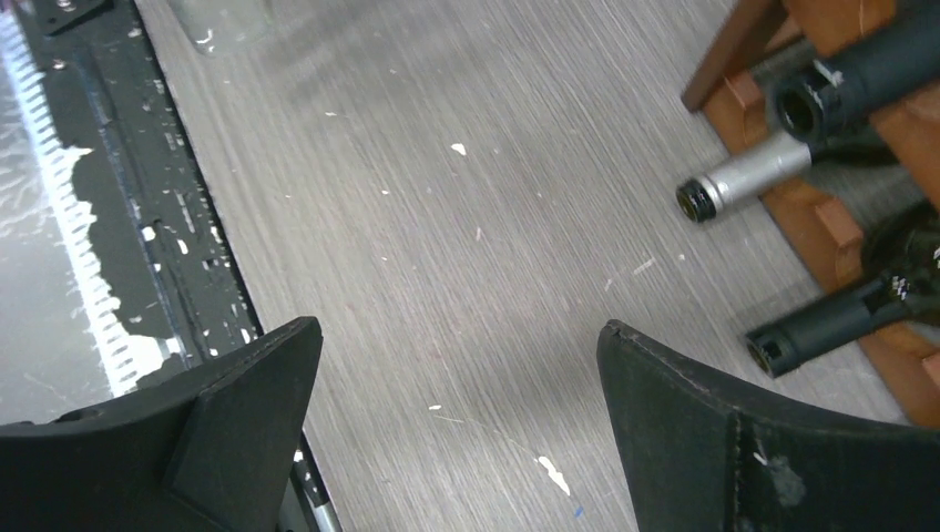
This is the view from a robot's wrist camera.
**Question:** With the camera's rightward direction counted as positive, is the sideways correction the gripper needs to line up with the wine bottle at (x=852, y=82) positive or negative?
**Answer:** positive

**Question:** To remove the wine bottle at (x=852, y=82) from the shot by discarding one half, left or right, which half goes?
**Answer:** right

